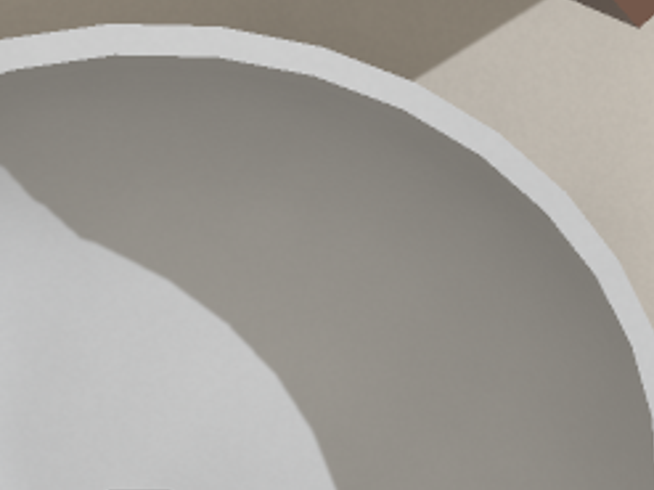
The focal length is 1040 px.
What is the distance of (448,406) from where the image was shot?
14.4 centimetres

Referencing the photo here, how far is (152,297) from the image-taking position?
138 mm

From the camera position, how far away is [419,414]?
0.145m

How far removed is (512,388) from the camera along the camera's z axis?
13.7 cm

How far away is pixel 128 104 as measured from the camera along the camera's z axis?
0.119 metres

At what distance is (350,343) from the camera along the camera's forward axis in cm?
14.1
